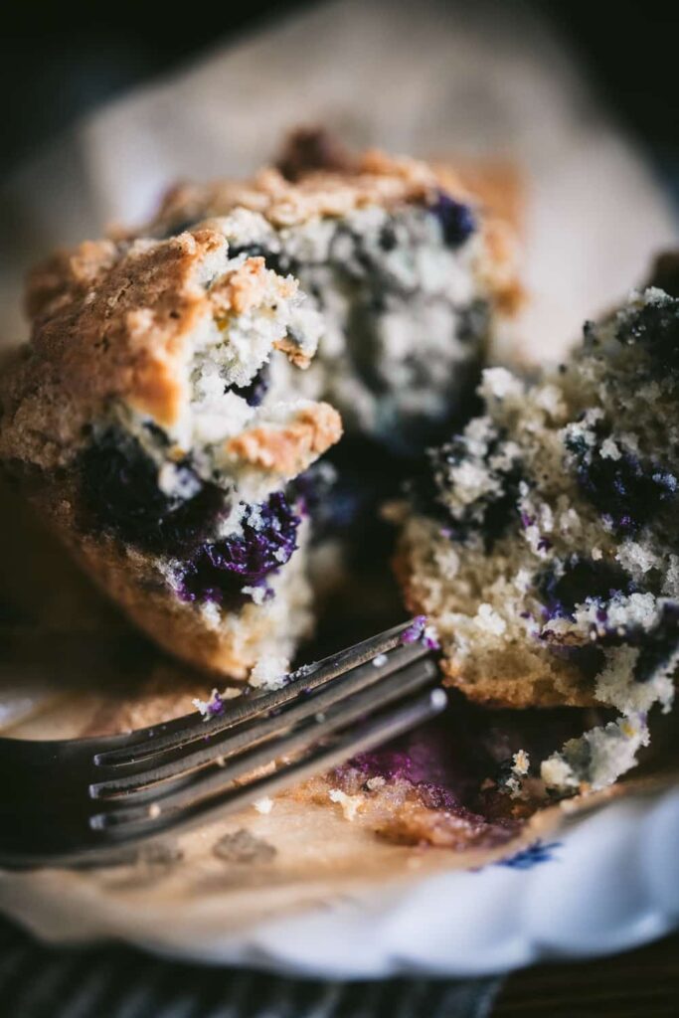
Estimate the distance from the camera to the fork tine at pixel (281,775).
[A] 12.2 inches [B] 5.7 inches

B

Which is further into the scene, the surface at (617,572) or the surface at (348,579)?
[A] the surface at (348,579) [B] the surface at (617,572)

A

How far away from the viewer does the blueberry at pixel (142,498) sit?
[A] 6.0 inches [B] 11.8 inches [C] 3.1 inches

A

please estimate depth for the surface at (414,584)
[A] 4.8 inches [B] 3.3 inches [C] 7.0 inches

C

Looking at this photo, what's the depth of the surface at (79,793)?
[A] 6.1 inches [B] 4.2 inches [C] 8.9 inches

A

